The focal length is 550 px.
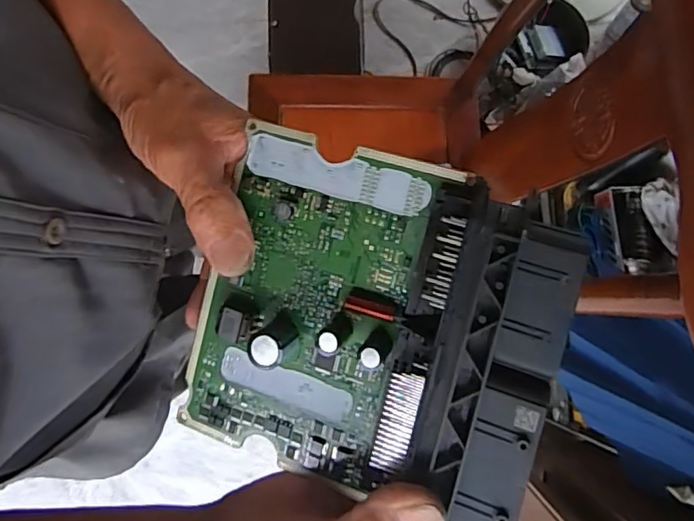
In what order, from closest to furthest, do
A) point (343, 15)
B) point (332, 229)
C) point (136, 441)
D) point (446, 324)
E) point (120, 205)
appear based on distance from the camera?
point (446, 324) → point (332, 229) → point (120, 205) → point (136, 441) → point (343, 15)

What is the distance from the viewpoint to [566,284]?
0.701 ft

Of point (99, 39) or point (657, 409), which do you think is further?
point (657, 409)

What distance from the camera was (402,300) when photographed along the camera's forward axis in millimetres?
262

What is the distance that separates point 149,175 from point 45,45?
0.092 metres

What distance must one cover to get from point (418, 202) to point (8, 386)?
0.215m

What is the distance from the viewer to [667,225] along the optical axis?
1.021 m

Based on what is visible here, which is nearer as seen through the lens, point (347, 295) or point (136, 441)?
point (347, 295)

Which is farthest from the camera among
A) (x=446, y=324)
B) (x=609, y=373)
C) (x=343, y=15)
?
(x=343, y=15)

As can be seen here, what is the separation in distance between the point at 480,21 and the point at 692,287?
3.670 ft

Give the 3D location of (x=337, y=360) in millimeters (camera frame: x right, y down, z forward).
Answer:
(-4, 46, 275)

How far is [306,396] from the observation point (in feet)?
0.929

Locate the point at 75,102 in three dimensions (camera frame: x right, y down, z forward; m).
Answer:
(-0.141, -0.083, 0.279)

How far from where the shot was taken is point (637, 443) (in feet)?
2.666

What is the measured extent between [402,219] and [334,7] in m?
0.998

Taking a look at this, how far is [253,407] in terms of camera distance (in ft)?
0.957

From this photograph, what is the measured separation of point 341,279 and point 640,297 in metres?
0.305

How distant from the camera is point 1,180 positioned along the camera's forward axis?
23.6 centimetres

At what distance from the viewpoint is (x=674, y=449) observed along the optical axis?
73.3 centimetres

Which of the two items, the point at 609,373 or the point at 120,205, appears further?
the point at 609,373

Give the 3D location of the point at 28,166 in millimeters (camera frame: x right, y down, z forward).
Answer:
(-144, -44, 248)

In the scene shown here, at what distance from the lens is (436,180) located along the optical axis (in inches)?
9.83

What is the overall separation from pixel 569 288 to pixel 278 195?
0.458 ft
